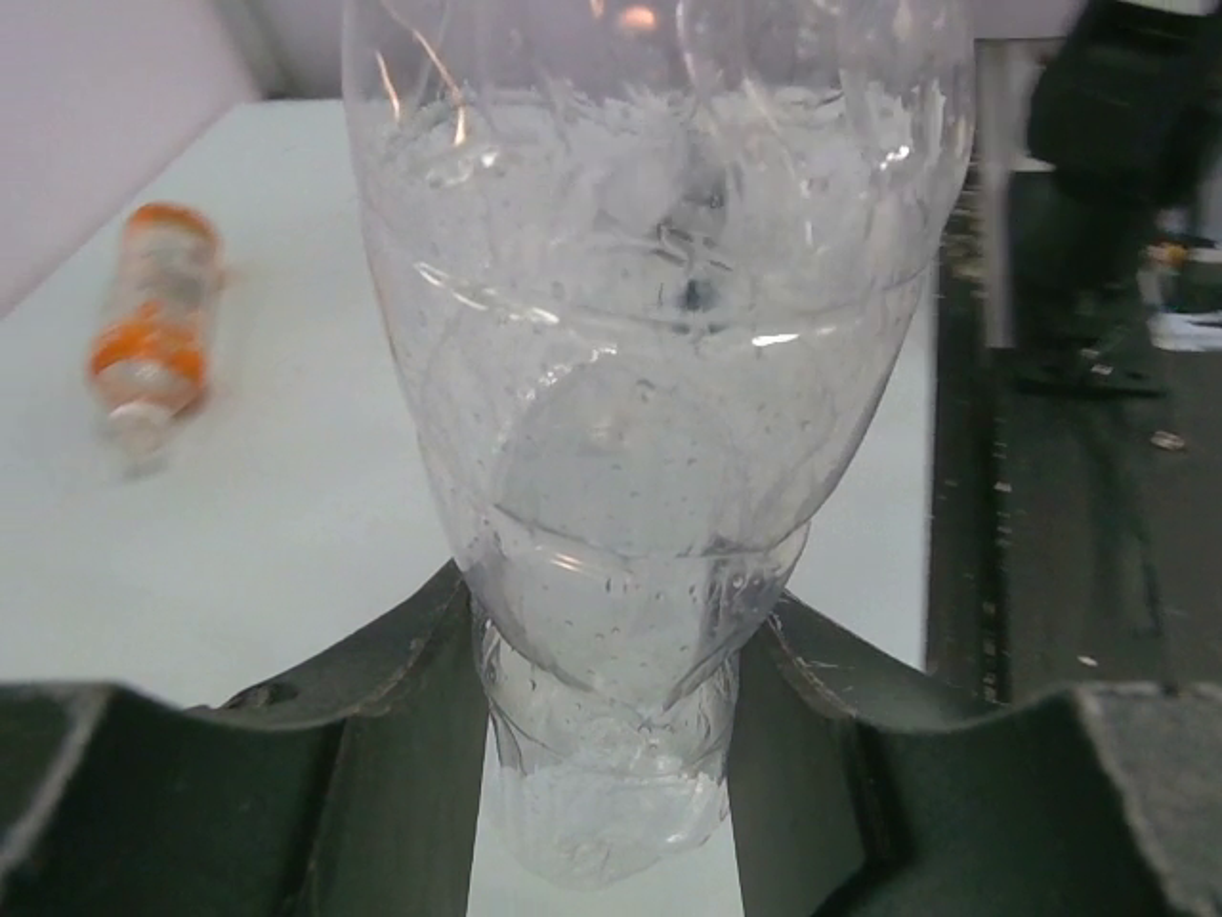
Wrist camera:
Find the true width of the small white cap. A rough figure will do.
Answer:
4 cm wide.
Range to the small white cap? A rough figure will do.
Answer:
Depth: 44 cm.
